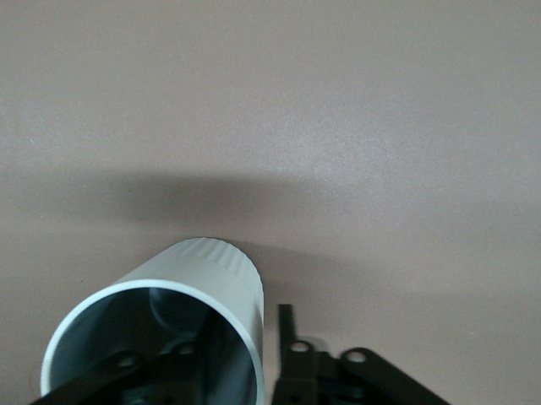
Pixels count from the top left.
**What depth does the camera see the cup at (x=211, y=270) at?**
It's roughly 0.151 meters from the lens.

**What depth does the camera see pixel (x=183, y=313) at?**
It's roughly 0.214 meters from the lens.

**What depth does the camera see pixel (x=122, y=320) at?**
It's roughly 0.180 meters from the lens.

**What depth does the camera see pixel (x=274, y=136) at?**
It's roughly 0.207 meters from the lens.

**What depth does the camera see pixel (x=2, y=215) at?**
It's roughly 0.212 meters from the lens.

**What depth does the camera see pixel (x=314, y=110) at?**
It's roughly 0.206 meters from the lens.

